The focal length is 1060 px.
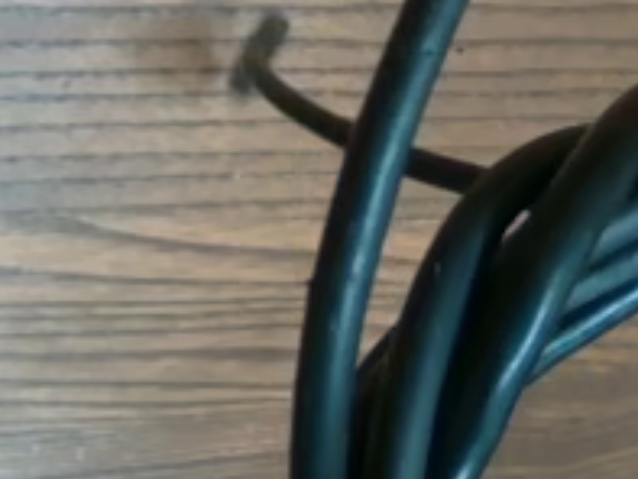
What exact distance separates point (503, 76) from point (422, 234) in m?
0.055

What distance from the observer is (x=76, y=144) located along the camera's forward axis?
0.875 ft

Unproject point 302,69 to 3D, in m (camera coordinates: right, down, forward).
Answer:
(-0.004, -0.046, 0.292)

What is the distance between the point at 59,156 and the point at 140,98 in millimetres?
25

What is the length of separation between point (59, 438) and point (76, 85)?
0.312 feet

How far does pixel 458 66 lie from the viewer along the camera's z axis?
1.042 feet

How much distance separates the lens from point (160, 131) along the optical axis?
276mm

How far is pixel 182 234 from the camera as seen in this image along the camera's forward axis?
11.32 inches

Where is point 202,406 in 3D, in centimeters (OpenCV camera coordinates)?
(-3.4, 4.9, 30.5)

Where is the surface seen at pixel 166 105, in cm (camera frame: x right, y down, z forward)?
(-3.9, -3.4, 27.6)

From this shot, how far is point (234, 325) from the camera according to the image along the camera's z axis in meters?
0.304

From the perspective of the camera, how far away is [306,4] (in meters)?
0.288

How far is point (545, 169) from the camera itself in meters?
0.098

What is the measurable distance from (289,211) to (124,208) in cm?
4.9

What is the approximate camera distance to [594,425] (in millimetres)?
394

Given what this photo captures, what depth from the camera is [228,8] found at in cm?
27.7
